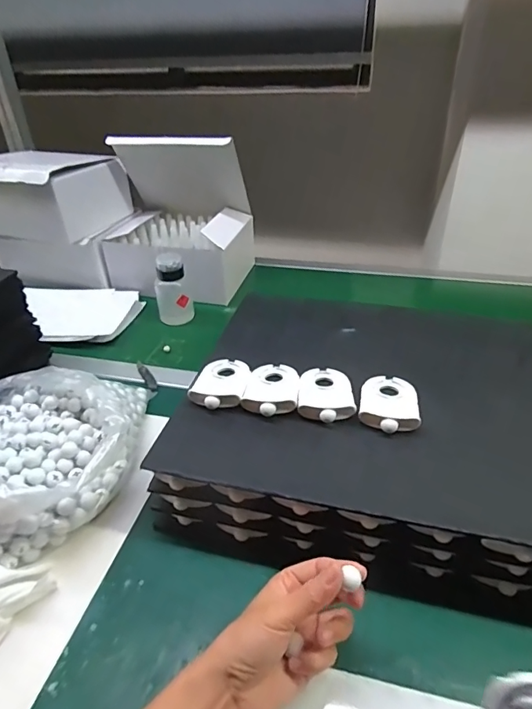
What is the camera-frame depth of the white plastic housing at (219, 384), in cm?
51.3
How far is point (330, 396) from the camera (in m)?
0.487
